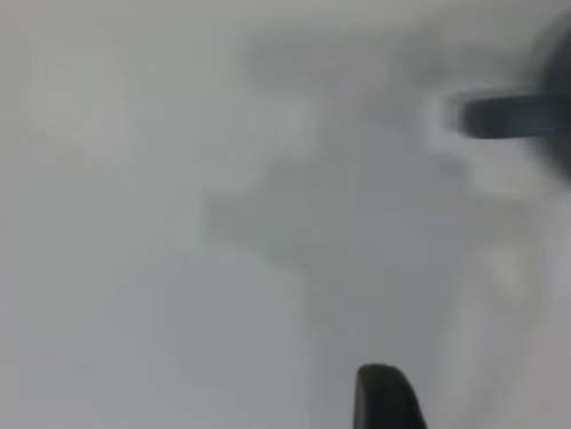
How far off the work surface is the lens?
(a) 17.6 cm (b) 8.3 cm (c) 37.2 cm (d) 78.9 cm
(c)
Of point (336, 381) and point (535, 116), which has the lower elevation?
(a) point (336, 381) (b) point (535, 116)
(a)
